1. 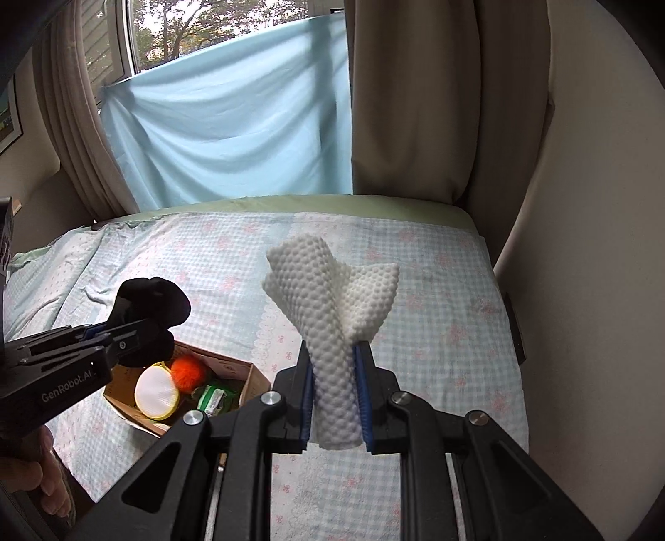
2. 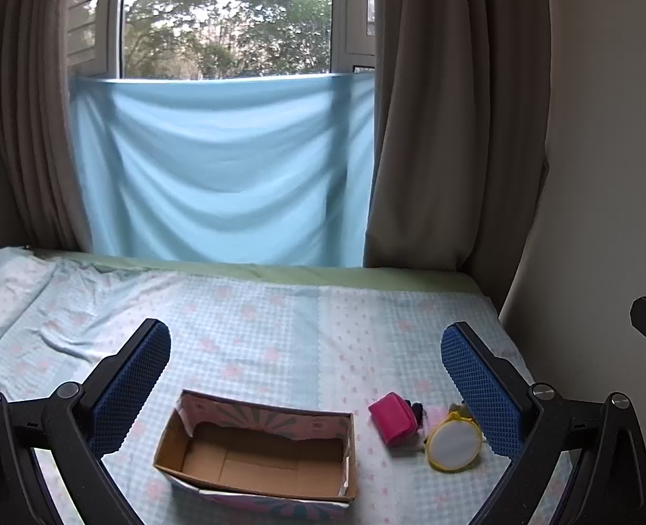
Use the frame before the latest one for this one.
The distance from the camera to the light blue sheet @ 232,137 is 86.2 centimetres.
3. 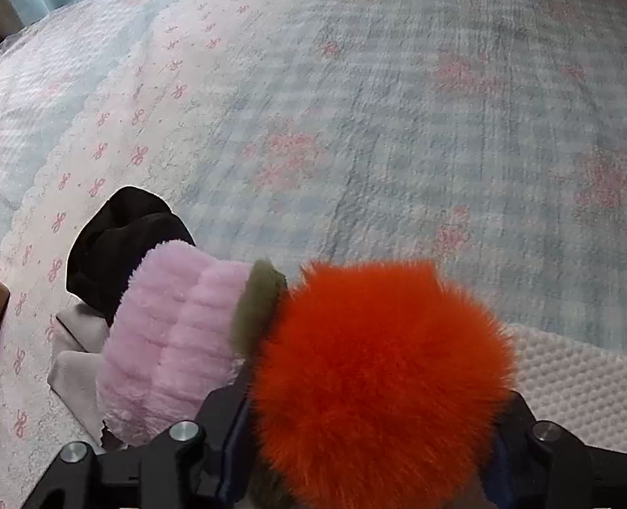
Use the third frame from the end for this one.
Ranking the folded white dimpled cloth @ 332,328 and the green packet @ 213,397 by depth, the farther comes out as the green packet.
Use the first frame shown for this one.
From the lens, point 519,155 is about 51.2 centimetres away.
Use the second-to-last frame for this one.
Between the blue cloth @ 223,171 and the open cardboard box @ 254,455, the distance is 96.1 centimetres.
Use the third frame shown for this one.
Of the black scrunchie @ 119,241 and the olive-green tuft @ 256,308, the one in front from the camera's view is the olive-green tuft.
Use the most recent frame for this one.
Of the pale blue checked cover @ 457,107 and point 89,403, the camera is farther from the pale blue checked cover @ 457,107.
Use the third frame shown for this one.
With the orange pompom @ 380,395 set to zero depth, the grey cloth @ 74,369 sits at 8.0 centimetres.
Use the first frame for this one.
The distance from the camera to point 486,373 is 39.9 centimetres.
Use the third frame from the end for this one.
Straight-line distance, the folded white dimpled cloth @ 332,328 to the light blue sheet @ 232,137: 106.0 centimetres.
